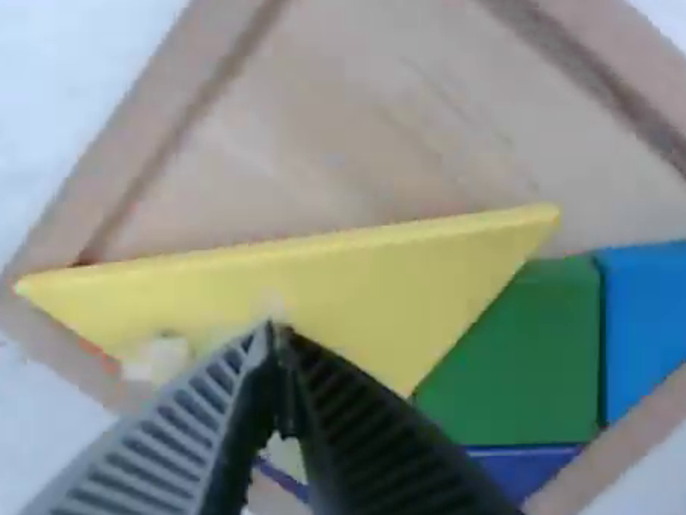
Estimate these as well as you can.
Is the surface at [108, 458] at a shallower depth than the surface at [561, 35]?
yes
Find the distance between the surface at [196, 483] and the camera. Report lengths in centimetres. Just the number.
9.0
Tell me the distance from the camera to the surface at [91, 187]. Report lengths in centimetres. Just the number.
12.9
What's the distance to the surface at [199, 212] from the camera position, in centimetres? Just the number.
13.2
which one is more distant the surface at [620, 479] or the surface at [408, 87]
surface at [620, 479]
In three-dimensional space, how far apart are the surface at [561, 35] and the surface at [408, 87], in centimetres? Just the number.
2.7
